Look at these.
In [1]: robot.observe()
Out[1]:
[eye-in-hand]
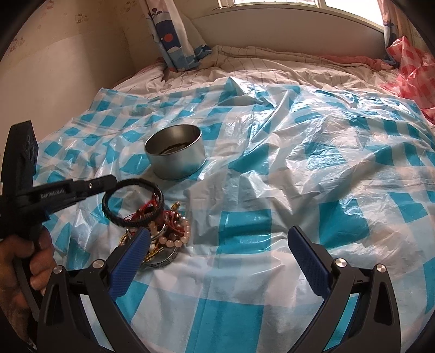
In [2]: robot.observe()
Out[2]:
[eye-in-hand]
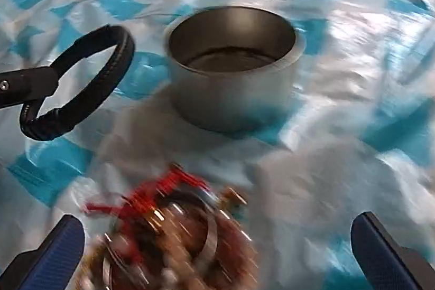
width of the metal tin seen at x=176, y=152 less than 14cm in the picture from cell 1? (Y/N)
Y
